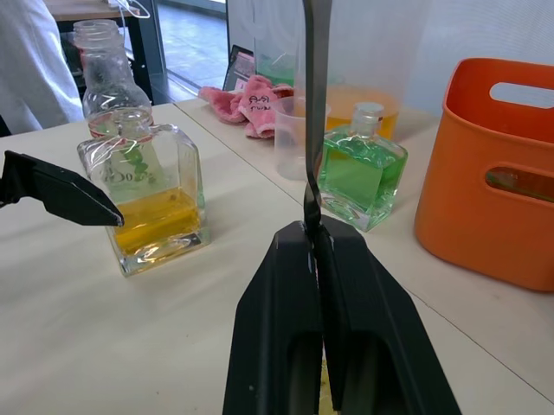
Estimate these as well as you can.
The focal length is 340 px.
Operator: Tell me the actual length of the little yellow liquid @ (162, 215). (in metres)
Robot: 0.072 m.
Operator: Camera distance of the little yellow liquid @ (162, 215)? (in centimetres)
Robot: 29.9 cm.
